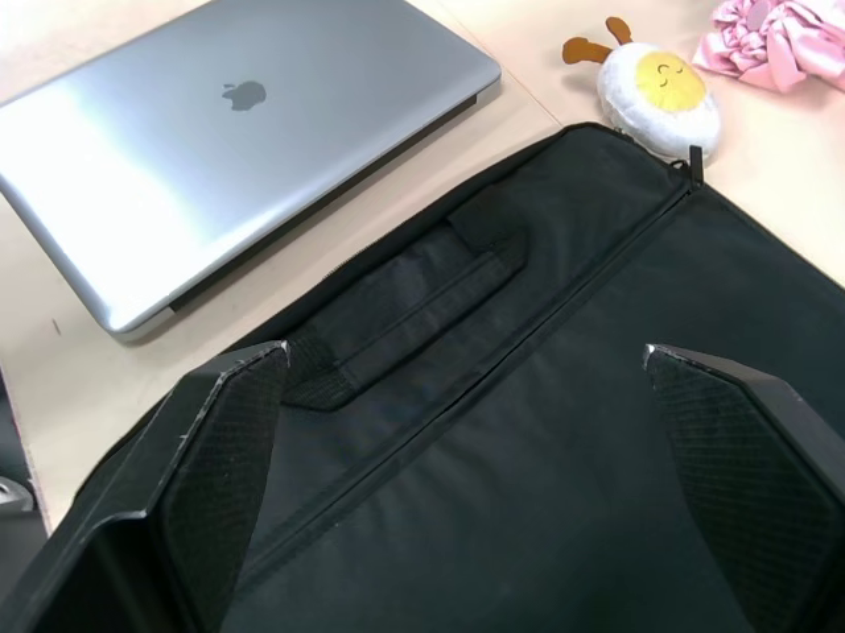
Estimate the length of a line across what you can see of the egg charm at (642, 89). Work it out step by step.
Actual size ≈ 12.7 cm
Edge pixels: (569, 40), (717, 139)
Apparent size = √((717 - 569)² + (139 - 40)²) = 178 px
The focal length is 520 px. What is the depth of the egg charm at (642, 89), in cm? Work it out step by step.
Depth = focal length · actual size / apparent size = 520 · 12.7 / 178 = 37.1 cm
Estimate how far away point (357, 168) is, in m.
0.325
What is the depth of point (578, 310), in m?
0.266
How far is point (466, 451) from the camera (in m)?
0.242
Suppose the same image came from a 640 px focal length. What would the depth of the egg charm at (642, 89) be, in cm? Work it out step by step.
Depth = focal length · actual size / apparent size = 640 · 12.7 / 178 = 45.7 cm
